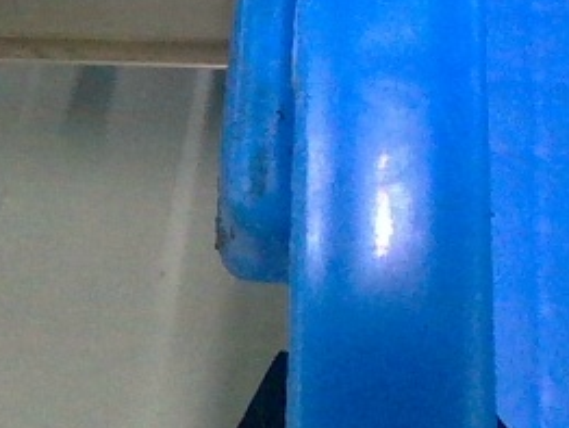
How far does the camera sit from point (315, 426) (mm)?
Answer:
65mm
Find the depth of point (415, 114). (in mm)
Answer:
71mm
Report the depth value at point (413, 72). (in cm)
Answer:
7cm
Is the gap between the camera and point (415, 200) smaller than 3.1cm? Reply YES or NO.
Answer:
NO
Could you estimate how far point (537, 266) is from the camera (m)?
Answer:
0.23m
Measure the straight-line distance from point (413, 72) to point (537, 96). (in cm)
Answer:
18cm
